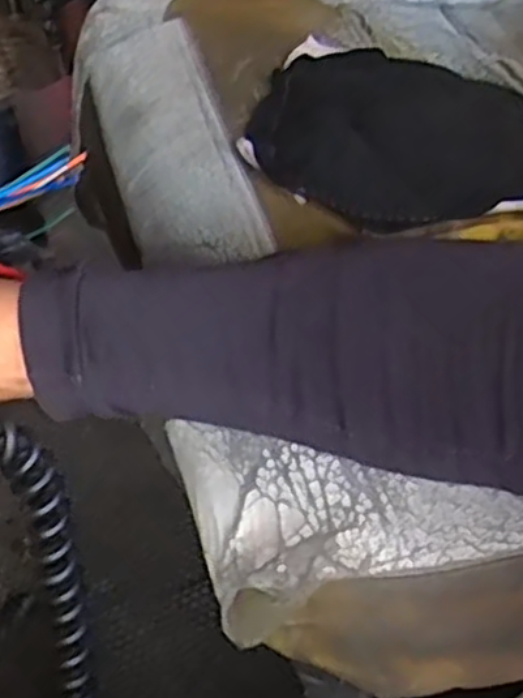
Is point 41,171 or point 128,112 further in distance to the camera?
point 128,112

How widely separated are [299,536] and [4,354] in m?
0.127

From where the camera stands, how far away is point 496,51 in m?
0.563

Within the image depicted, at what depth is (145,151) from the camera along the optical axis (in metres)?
0.482

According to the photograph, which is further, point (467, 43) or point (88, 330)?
point (467, 43)

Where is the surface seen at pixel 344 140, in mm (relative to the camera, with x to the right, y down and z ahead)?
(41, -102, 432)

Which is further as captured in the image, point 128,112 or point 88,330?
point 128,112

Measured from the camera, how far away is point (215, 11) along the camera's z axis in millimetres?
579

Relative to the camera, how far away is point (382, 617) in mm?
333

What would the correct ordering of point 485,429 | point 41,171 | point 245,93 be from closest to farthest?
point 485,429
point 41,171
point 245,93

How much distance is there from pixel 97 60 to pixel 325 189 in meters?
0.233

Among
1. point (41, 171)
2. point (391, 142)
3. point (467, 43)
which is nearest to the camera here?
point (41, 171)

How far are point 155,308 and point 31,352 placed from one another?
47mm

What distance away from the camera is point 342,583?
0.328 meters

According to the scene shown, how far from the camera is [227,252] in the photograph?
41.9 cm

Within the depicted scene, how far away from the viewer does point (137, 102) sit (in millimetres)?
513

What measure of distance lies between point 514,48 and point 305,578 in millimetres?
395

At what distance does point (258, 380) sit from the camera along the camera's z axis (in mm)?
304

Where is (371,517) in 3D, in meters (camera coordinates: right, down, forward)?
(0.039, 0.061, 0.326)

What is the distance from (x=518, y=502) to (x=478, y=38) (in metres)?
0.364

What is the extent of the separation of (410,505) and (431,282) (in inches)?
3.38

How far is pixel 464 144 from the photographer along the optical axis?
0.447 metres

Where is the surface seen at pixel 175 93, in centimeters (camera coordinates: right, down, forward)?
(-5.0, -14.9, 50.7)
